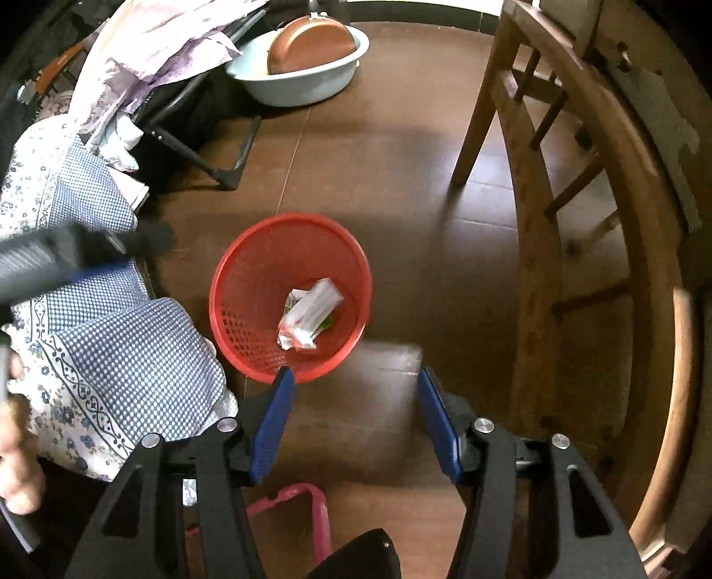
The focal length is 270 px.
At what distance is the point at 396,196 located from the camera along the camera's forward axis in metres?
0.52

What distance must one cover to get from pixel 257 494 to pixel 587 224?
63.2cm

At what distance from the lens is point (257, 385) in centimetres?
46.3

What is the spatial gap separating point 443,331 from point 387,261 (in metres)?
0.16

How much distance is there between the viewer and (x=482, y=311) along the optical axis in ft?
1.50

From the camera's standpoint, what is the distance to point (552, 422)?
133 mm

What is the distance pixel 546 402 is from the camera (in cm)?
14.4

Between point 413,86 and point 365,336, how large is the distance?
0.70 metres

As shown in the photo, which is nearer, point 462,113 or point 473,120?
point 473,120

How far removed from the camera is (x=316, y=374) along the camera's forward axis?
0.917 ft

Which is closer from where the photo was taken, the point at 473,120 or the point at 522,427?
the point at 522,427

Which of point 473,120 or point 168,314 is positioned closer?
point 168,314

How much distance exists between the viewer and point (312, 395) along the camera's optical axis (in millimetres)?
452

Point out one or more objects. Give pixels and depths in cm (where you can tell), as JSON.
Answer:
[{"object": "pink handle", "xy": [320, 515], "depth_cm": 31.4}, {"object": "white box", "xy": [312, 307], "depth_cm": 41.7}, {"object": "wooden chair", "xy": [579, 223]}, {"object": "red mesh basket", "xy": [249, 285]}, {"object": "blue patterned bedcover", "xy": [111, 356]}, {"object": "copper pan", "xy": [307, 58]}]

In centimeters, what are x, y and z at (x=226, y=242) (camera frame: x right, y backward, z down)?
(-28.2, -53.2, -13.0)

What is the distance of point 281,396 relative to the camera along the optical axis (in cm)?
10.0

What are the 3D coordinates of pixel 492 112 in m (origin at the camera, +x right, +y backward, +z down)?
(0.207, -0.308, -0.293)

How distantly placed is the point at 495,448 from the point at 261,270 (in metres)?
0.38
